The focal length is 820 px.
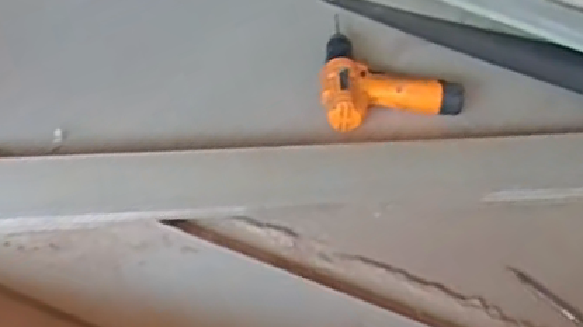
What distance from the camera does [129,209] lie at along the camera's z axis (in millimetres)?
1026

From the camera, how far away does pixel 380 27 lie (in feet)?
4.228

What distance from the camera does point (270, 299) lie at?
0.913 meters

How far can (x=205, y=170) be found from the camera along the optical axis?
1.033 meters

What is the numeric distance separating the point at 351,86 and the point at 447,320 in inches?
13.84

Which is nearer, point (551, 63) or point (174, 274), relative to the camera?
point (174, 274)

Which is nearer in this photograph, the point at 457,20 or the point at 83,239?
the point at 83,239

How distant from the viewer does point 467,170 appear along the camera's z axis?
3.299 feet

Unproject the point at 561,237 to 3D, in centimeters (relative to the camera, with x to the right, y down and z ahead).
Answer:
(32.9, 9.0, 98.5)

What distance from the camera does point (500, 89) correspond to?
1175 mm

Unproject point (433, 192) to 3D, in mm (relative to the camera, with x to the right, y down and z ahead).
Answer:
(175, 36, 998)

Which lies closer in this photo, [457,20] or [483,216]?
[483,216]

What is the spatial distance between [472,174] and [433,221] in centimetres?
7.7

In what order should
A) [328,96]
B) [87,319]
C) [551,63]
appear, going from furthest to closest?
[551,63], [328,96], [87,319]

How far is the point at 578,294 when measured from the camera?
37.15 inches

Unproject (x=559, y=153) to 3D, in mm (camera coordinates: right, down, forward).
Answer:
(351, -13, 1048)

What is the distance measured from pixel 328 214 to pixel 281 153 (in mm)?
96

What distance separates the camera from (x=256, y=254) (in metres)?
0.990

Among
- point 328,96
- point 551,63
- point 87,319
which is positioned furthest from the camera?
point 551,63

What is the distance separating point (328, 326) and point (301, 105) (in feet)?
1.905

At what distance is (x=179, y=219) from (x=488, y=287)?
37.1 centimetres

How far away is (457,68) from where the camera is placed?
119.9cm

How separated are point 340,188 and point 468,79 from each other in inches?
12.15
